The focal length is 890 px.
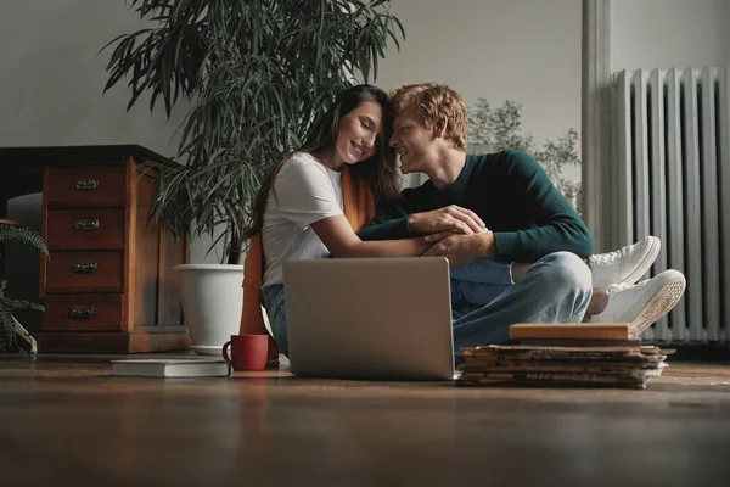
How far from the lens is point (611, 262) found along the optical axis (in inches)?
129

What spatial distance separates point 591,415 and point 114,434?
2.05 feet

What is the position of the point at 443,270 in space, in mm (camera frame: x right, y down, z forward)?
(157, 55, 1782)

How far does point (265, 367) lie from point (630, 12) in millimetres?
2872

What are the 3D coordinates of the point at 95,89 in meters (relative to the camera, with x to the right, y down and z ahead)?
(-1.40, -0.80, 4.64)

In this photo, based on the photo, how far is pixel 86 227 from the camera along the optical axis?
3.77 meters

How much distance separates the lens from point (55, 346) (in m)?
3.72

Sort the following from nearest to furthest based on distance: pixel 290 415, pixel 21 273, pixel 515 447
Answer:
pixel 515 447 → pixel 290 415 → pixel 21 273

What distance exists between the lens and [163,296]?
161 inches

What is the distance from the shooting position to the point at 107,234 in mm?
3787

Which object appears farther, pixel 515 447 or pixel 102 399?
pixel 102 399

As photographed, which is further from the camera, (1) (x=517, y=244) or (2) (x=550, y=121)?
(2) (x=550, y=121)

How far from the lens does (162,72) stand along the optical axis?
3811 millimetres

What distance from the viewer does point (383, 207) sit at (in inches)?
99.3

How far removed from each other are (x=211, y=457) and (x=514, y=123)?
4024mm

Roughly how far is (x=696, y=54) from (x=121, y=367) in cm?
326

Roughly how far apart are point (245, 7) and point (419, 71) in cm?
132

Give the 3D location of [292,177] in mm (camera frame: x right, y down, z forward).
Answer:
(-184, -169, 2268)

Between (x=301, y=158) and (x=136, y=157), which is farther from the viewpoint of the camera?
(x=136, y=157)

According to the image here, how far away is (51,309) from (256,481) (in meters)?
3.31

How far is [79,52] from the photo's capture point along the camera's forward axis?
4668mm

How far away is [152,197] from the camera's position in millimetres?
4027

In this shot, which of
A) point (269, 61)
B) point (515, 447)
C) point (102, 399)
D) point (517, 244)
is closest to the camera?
point (515, 447)
